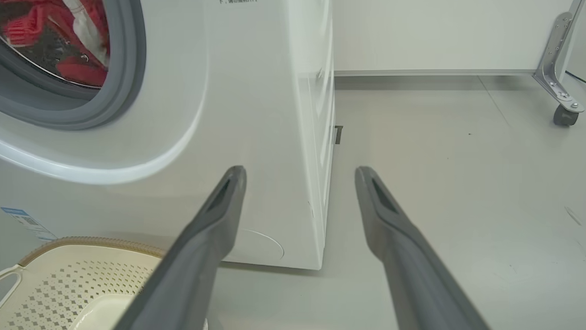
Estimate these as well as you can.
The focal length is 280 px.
Could you estimate how far the washing machine at pixel (244, 87) is from the camera? Answer in centimetres. Number only. -> 22.9
Point (229, 192) is how far from the camera? Answer in centimetres. Number only. -> 8.8
Okay, how far behind point (244, 47) does point (492, 91) sit? Answer in centimetres. Number only. -> 60.0
